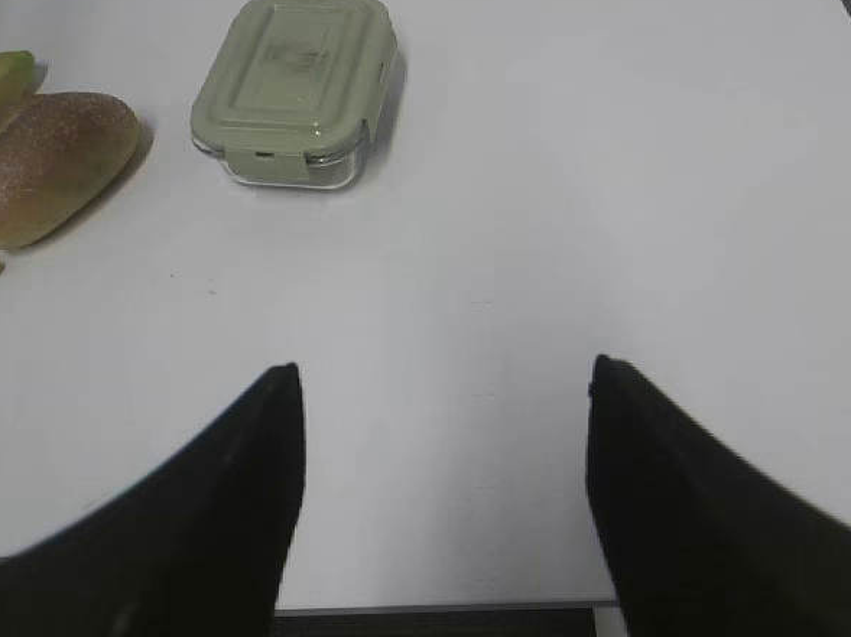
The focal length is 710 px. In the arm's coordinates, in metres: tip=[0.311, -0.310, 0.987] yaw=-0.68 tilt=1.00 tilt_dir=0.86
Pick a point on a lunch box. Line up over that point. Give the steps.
Lunch box: at (292, 85)
Going straight down, the gripper lands at: (417, 606)
Error right in the picture ≈ -0.075 m
Error up in the picture ≈ 0.272 m
Picture right, in the arm's axes = (cos(yaw), sin(yaw)) = (cos(-0.68), sin(-0.68)) = (0.778, -0.629)
Picture up, in the arm's axes = (-sin(yaw), cos(yaw)) = (0.629, 0.778)
Move = error right * picture right + error up * picture up = -0.075 * (0.778, -0.629) + 0.272 * (0.629, 0.778) = (0.113, 0.259) m
Target = tip + move = (0.311, -0.310) + (0.113, 0.259) = (0.424, -0.051) m
Distance to move = sqrt(0.113^2 + 0.259^2) = 0.283 m
Lined up to begin with (within 0.02 m)? 0.283 >= 0.02, so no
